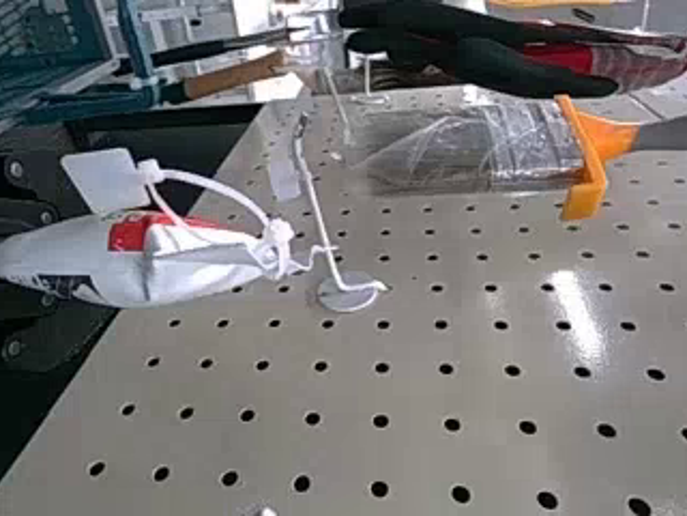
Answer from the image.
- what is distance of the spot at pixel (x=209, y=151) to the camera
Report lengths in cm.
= 56.1
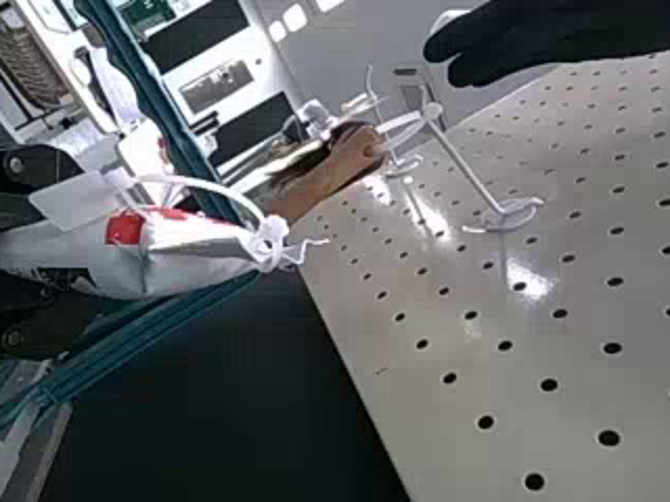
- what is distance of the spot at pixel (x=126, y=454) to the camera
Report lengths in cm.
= 32.9
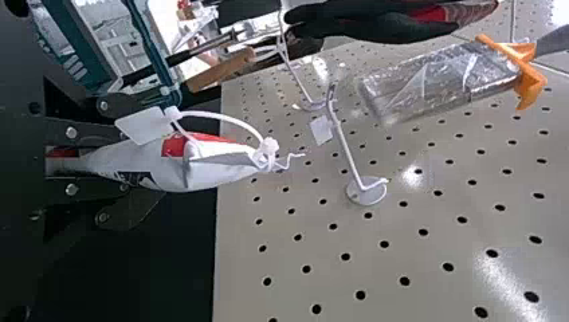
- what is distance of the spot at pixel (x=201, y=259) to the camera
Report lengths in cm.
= 24.9
